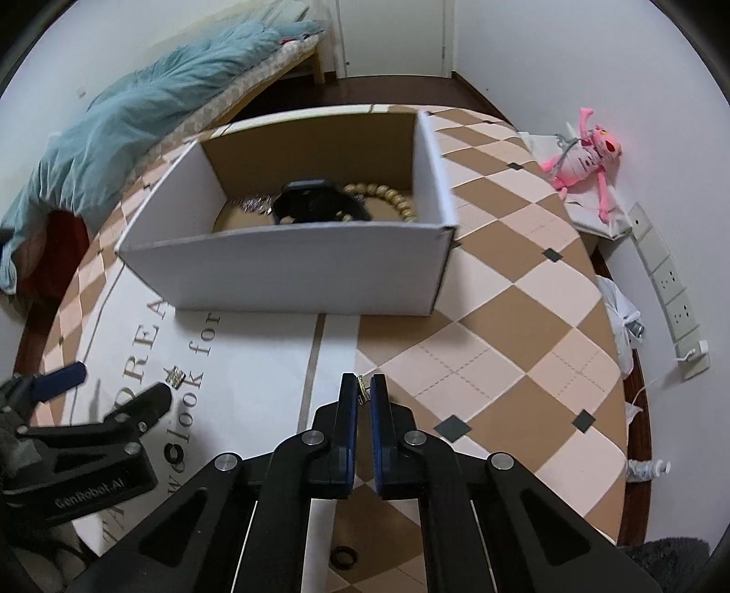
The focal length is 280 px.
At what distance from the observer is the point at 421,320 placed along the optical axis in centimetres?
15.8

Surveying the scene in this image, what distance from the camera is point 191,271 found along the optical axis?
130mm

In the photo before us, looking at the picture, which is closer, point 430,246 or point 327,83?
point 430,246

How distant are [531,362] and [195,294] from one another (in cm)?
20.4

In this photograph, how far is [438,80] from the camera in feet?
5.342

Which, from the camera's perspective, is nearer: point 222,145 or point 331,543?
point 331,543

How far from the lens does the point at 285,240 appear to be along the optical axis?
0.353 feet

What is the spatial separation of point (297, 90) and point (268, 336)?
7.560ft

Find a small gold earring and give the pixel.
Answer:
(362,388)

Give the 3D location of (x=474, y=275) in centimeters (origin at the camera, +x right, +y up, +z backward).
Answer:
(7.1, 2.3, -17.0)

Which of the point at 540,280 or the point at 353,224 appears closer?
the point at 353,224

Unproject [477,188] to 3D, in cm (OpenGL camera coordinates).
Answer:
(9.9, 10.6, -21.3)

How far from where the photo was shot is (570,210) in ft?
1.772

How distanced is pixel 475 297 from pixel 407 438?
11.5cm

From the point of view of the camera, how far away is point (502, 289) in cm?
16.4

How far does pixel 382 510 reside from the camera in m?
0.110

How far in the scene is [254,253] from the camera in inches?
4.56

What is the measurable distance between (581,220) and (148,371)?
2.732 feet
